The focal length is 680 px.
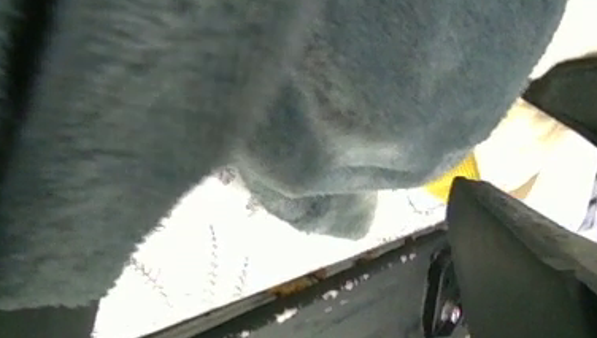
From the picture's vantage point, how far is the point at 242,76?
73 millimetres

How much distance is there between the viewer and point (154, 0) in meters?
0.06

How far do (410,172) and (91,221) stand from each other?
0.12 m

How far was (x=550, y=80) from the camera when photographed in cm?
25.2

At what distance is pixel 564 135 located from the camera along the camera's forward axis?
10.88 inches

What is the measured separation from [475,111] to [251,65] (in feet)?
0.39

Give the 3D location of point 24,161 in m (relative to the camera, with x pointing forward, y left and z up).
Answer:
(0.074, 0.030, 0.001)

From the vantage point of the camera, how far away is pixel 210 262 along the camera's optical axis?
269 mm

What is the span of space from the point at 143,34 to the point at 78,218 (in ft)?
0.08

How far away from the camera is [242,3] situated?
0.07m

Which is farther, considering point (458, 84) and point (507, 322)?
point (458, 84)

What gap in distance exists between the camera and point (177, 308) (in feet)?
0.85

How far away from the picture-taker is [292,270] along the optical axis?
0.32 m

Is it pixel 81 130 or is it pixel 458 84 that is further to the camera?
pixel 458 84

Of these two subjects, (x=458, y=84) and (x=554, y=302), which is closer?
(x=554, y=302)

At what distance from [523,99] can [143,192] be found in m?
0.21

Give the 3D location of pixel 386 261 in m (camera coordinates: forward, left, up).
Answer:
(0.387, -0.049, -0.050)

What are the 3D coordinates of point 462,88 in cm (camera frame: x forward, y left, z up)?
(16.8, -4.1, 2.0)

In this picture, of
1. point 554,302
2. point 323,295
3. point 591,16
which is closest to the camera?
point 554,302

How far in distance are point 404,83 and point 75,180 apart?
9.2cm

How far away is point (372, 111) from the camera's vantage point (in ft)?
0.49

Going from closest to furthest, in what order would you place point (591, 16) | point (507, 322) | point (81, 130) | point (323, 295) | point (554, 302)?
point (81, 130)
point (554, 302)
point (507, 322)
point (591, 16)
point (323, 295)

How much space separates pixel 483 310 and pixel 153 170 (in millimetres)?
74
